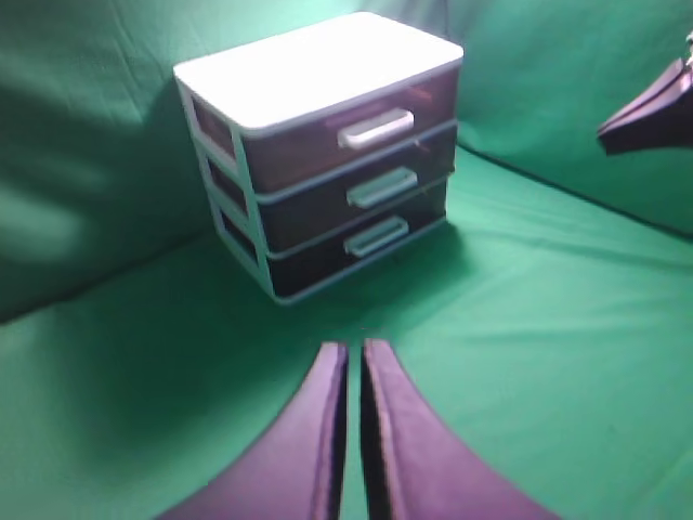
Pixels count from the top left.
[request] Depth estimate for the cabinet located at (326, 152), please.
a. 0.670 metres
b. 1.332 metres
[reply] a
[request] Depth to the spot at pixel (31, 204), please.
a. 0.381 metres
b. 0.725 metres
[reply] b
[request] distance from camera to the drawer located at (357, 130)?
a. 1.216 metres
b. 0.667 metres
[reply] b
